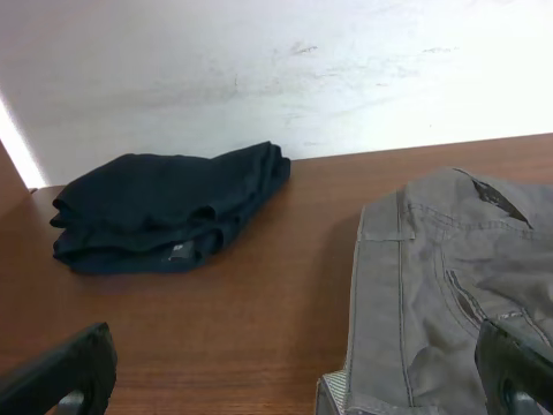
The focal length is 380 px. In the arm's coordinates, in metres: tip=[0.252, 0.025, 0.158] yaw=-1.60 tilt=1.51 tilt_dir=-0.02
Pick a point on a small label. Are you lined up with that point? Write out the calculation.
Small label: at (172, 256)
Spot straight below the gripper: below the picture
Error right in the picture ≈ -0.162 m
Error up in the picture ≈ 0.266 m
Picture right, in the arm's axes = (cos(yaw), sin(yaw)) = (cos(-1.60), sin(-1.60)) = (-0.029, -1.000)
Picture up, in the arm's axes = (-sin(yaw), cos(yaw)) = (1.000, -0.029)
Move = error right · picture right + error up · picture up = -0.162 · (-0.029, -1.000) + 0.266 · (1.000, -0.029) = (0.271, 0.154) m
Target = tip + move = (0.252, 0.025) + (0.271, 0.154) = (0.523, 0.179) m
Length of the move = √(0.271² + 0.154²) = 0.312 m
Lined up (within 0.02 m)? 0.312 ≥ 0.02, so no
